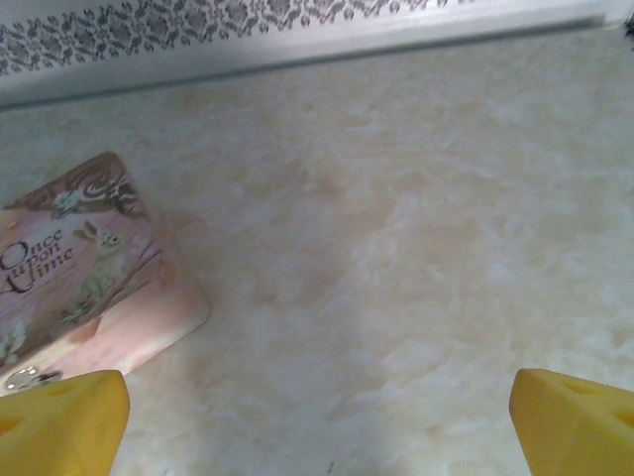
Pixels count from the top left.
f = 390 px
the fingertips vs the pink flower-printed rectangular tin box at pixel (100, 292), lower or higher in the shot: lower
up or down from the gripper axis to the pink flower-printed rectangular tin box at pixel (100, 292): down
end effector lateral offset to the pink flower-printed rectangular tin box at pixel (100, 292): 15.7 cm to the left
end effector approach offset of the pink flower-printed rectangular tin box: 16.9 cm
